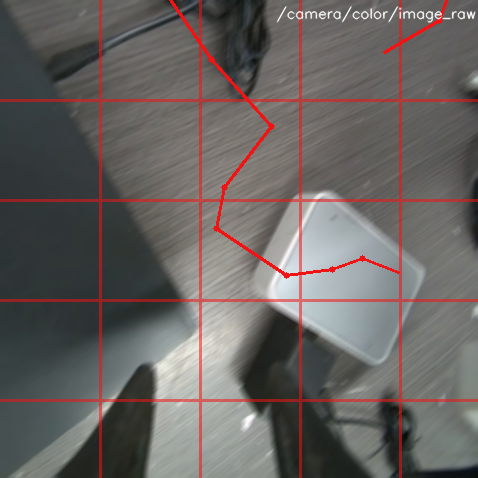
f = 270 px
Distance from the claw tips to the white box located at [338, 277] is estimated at 10.7 cm.
